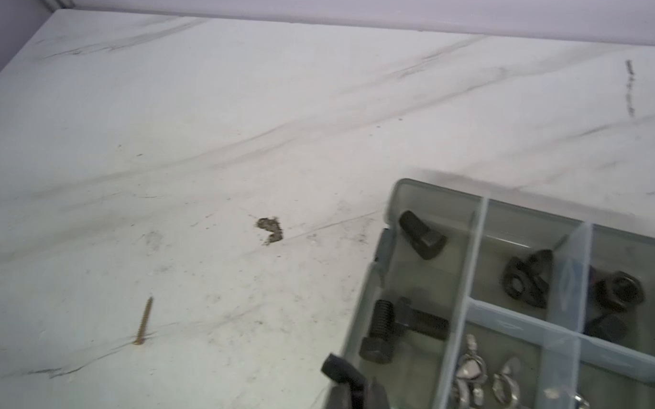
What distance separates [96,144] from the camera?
0.421m

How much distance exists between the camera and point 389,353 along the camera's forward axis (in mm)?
218

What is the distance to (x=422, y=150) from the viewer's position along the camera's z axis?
0.314 metres

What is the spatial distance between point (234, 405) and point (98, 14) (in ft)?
1.989

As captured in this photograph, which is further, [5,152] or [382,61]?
[5,152]

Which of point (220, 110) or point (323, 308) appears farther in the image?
point (220, 110)

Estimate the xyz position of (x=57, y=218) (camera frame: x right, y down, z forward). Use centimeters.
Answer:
(-29.2, 1.5, 37.8)

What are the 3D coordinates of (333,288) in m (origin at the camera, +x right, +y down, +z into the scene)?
(0.006, 0.067, 0.272)

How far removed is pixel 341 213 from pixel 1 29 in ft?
2.150

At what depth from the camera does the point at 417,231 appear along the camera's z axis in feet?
0.839

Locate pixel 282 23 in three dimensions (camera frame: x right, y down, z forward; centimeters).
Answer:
(-5.9, -22.7, 45.1)

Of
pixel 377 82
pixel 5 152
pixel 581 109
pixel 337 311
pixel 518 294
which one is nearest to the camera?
pixel 518 294

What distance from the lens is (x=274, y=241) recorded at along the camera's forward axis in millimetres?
306

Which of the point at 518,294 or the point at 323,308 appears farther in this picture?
the point at 323,308

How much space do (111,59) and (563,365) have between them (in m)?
0.614

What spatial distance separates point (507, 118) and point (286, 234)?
0.790 feet

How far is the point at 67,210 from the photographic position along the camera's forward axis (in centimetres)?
38.1

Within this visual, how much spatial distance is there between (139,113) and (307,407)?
383 millimetres

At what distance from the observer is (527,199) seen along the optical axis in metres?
0.268

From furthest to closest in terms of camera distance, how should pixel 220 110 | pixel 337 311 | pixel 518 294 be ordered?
1. pixel 220 110
2. pixel 337 311
3. pixel 518 294

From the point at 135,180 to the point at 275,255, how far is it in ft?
0.642

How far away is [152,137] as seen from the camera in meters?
0.404

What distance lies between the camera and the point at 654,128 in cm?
27.1
